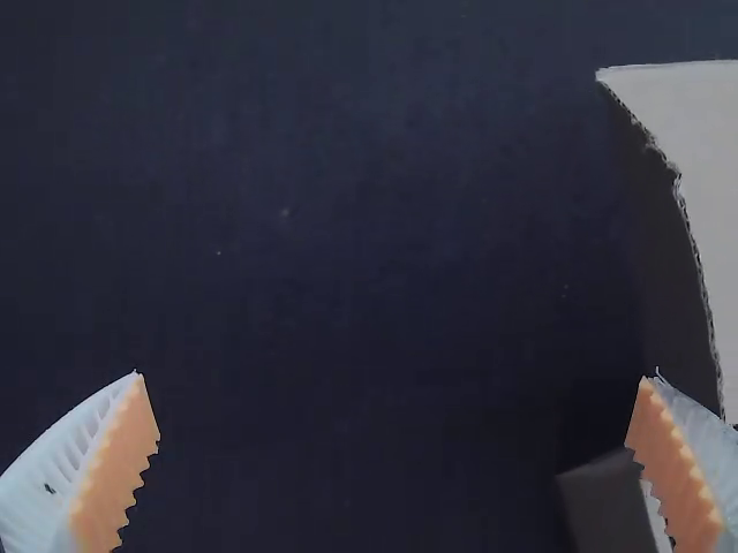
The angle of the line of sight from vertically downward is 18 deg.
